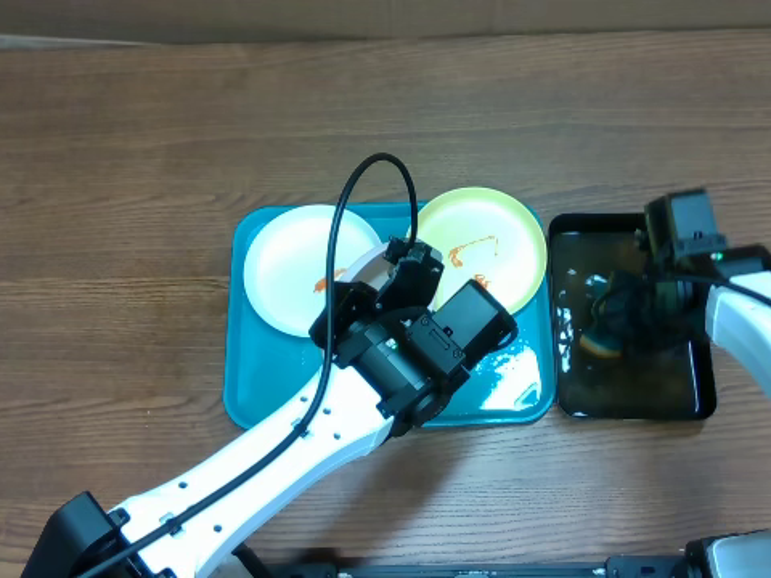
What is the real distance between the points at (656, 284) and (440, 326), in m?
0.283
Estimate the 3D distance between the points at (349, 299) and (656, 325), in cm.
31.6
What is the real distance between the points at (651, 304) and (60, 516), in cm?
56.1
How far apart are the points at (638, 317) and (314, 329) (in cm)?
34.0
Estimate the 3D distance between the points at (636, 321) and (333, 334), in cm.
32.5
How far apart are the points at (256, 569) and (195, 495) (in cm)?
29.5
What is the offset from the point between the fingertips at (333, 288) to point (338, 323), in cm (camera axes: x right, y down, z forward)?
1.6, 3.2, -10.0
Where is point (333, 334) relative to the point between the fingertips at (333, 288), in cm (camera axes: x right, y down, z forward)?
1.1, 4.2, -9.6
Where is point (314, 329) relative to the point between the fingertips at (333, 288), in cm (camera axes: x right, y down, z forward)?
-0.6, 3.8, -9.9
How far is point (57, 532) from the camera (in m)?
0.405
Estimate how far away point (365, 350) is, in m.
0.519
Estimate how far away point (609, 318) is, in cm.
78.0
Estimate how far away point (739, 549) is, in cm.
62.2
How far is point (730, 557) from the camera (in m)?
0.640
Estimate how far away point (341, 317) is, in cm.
65.6
